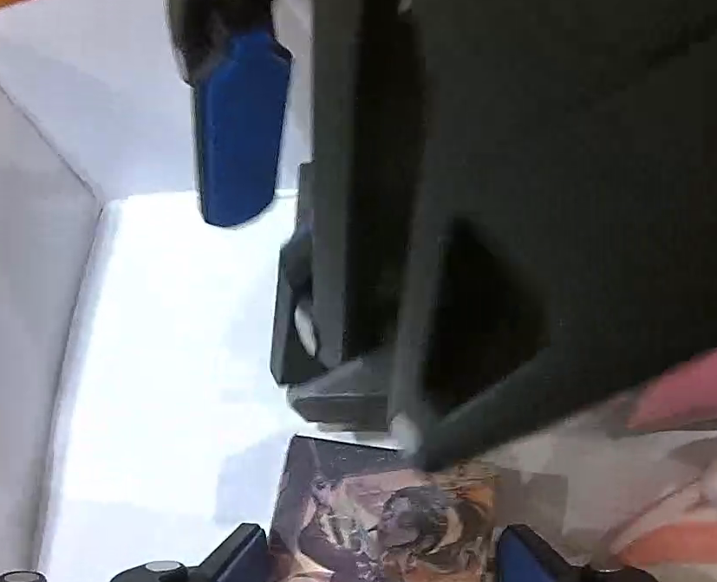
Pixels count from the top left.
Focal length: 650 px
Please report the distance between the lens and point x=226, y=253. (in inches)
It's roughly 7.7 in from the lens.
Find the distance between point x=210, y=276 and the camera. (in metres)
Roughly 0.194 m.
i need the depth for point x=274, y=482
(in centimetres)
About 16.6 cm from the camera.
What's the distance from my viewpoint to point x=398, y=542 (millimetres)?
Roughly 119 mm from the viewpoint.
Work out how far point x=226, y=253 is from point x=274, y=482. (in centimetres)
It's about 7.3 cm.
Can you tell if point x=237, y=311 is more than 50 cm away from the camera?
no
